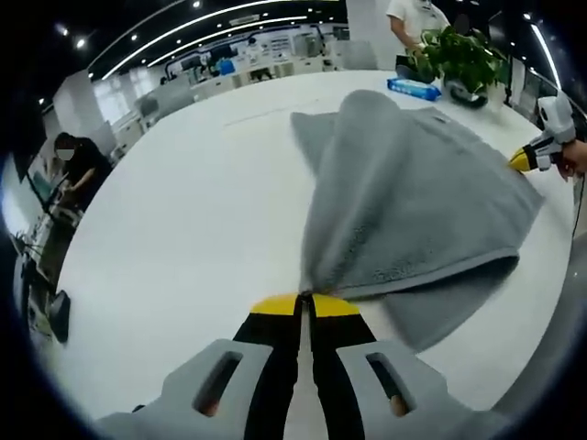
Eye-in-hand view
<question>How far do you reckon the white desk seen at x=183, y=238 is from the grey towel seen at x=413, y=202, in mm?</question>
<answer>229</answer>
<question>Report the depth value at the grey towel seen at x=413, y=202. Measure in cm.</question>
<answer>16.1</answer>
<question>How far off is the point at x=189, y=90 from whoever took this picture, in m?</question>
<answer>1.578</answer>
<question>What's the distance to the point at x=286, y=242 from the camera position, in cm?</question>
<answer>15.7</answer>
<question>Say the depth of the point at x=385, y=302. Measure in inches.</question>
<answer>4.4</answer>
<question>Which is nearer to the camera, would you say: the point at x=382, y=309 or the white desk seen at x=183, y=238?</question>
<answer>point at x=382, y=309</answer>
